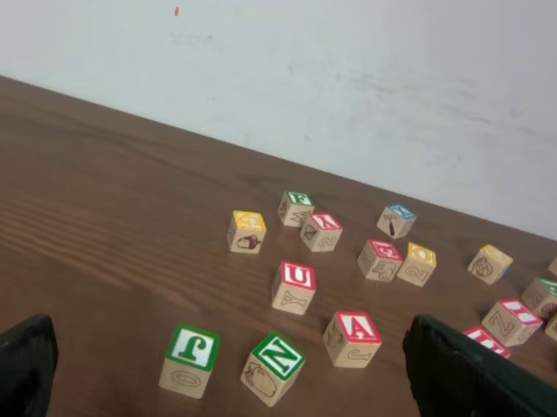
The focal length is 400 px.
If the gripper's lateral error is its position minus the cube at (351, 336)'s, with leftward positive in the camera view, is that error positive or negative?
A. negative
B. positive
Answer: B
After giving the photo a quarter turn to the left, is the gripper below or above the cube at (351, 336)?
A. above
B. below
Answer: B
